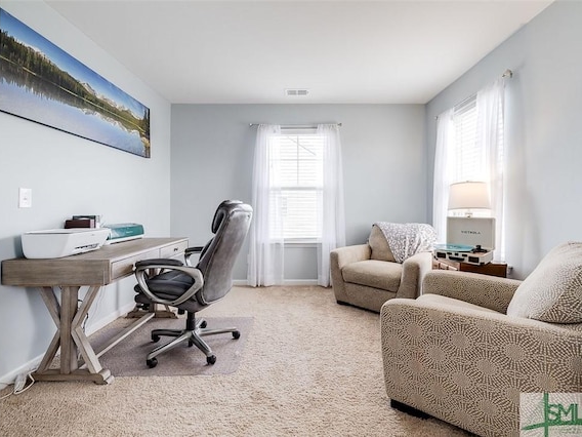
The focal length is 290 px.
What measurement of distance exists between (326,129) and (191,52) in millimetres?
1903

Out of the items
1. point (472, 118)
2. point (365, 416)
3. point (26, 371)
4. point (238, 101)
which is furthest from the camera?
point (238, 101)

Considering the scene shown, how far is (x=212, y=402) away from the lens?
161cm

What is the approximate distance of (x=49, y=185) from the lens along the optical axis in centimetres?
207

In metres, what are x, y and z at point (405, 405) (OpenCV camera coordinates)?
(0.59, 0.97, 1.48)

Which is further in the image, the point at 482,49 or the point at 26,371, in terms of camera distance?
the point at 482,49

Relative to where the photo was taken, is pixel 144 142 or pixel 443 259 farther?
pixel 144 142

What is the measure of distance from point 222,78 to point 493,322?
323 centimetres

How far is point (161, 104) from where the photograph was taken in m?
3.74

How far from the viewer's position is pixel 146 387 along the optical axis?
1759 mm

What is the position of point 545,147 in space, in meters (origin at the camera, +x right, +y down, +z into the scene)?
(1.80, -0.50, 2.00)

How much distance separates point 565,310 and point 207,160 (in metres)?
3.87

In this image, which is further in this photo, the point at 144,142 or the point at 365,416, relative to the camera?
the point at 144,142

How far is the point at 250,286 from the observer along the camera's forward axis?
155 inches

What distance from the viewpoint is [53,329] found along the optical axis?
2140mm

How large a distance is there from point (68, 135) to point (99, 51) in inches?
36.8

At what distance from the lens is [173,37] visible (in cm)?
241

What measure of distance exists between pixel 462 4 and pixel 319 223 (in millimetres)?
2674

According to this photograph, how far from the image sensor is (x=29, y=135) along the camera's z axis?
1908mm

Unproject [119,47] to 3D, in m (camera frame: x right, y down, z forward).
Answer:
(-1.53, -1.52, 2.60)

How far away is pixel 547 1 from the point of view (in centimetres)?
193

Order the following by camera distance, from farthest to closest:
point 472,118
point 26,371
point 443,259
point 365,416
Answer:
point 472,118 → point 443,259 → point 26,371 → point 365,416

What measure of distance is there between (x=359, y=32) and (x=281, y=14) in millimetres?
643
